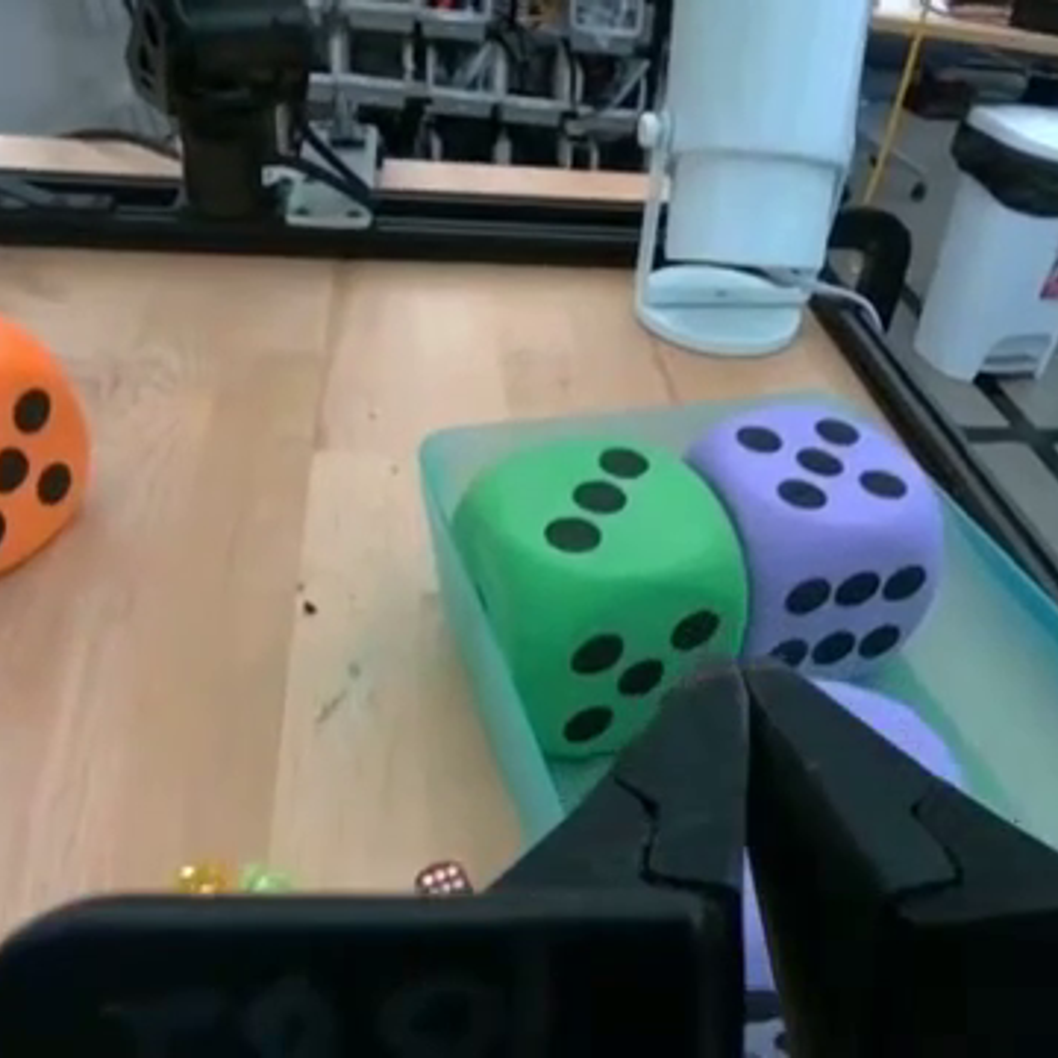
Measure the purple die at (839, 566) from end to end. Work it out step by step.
Physical size ≈ 9.8 cm
Edge pixels: (795, 408), (867, 662)
Apparent size = √((867 - 795)² + (662 - 408)²) = 264 px
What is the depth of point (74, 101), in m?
2.823
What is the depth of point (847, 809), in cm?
6.9
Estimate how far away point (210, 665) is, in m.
0.336
